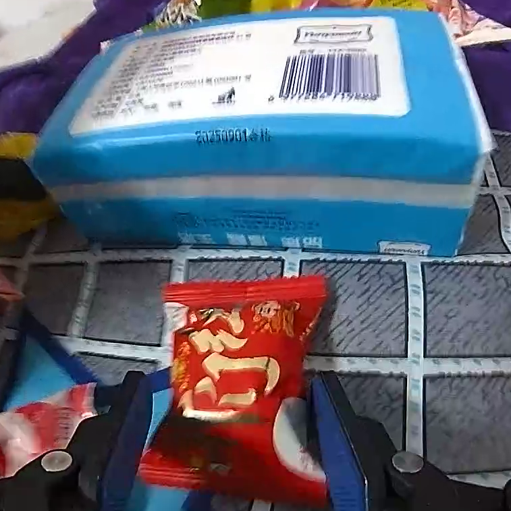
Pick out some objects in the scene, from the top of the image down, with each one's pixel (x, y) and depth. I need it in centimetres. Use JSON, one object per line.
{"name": "blue tissue pack", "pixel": [363, 130], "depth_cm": 10.2}
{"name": "red snack packet", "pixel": [234, 423], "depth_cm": 10.6}

